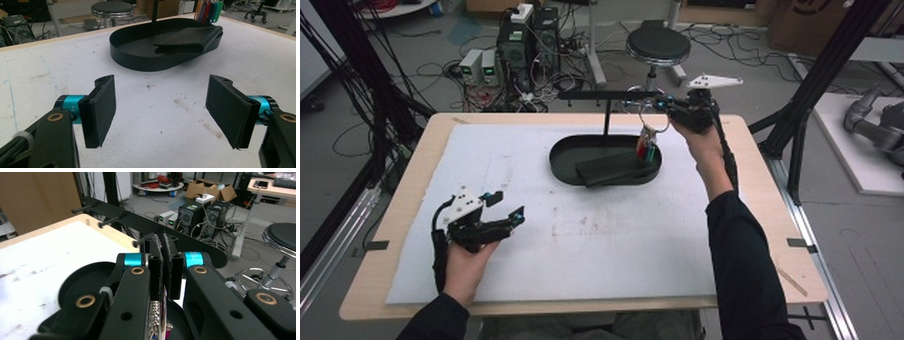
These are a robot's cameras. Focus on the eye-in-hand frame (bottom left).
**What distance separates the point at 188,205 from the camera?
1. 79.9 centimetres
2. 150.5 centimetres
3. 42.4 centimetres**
2

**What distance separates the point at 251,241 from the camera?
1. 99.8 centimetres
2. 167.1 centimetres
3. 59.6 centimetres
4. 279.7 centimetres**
2

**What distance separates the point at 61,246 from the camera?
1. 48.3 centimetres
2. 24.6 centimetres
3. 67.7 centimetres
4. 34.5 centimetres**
1

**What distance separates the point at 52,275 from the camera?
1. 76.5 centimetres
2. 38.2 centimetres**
2

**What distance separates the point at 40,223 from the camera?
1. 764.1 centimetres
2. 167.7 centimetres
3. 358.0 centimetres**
2

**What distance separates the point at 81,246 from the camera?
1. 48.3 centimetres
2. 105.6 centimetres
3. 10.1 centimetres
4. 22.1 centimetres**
1

